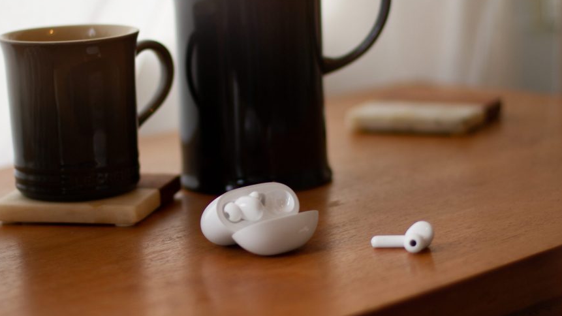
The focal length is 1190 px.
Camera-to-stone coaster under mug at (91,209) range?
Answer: 27.7 inches
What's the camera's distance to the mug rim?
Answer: 28.8 inches
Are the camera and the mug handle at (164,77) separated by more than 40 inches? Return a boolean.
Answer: false
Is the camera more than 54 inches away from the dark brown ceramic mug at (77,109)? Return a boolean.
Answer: false
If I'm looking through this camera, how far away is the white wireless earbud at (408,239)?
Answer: 25.1 inches
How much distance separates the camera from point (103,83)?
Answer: 27.4 inches
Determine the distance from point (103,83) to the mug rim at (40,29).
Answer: 2.6 inches
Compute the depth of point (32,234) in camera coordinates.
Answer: 27.3 inches
